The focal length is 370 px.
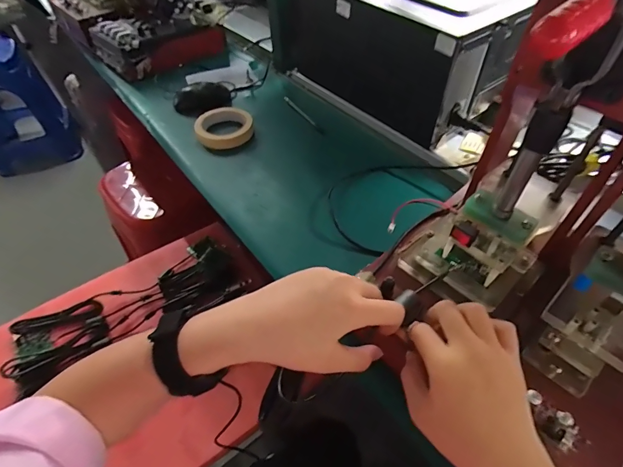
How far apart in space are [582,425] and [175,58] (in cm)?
89.3

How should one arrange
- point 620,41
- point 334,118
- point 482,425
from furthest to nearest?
1. point 334,118
2. point 482,425
3. point 620,41

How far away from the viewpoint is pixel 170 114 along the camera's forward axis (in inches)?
28.36

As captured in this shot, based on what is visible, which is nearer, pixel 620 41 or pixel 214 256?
pixel 620 41

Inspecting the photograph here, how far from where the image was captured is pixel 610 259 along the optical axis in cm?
27.7

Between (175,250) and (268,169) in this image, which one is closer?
(268,169)

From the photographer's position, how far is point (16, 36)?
6.594 feet

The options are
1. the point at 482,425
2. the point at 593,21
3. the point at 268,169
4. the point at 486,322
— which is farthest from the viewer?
the point at 268,169

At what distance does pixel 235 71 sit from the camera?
0.844 meters

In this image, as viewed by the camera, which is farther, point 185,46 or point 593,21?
point 185,46

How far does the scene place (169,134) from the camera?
0.664 meters

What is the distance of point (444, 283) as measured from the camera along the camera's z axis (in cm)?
33.8

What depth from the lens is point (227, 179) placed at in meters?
0.600

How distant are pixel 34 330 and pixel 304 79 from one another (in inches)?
27.42

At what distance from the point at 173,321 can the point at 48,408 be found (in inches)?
4.17

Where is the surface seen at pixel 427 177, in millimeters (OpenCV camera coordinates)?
(182, -88, 563)

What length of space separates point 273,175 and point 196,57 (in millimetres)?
446

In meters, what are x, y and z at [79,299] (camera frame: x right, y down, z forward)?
(-0.434, 0.124, 0.707)

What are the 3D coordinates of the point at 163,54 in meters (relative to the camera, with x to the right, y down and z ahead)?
(-0.305, -0.373, 0.773)

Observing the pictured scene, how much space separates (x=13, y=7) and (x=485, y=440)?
8.050ft

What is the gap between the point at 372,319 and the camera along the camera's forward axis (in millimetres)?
277

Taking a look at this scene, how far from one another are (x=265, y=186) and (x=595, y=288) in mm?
425

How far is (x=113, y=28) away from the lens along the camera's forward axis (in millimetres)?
799
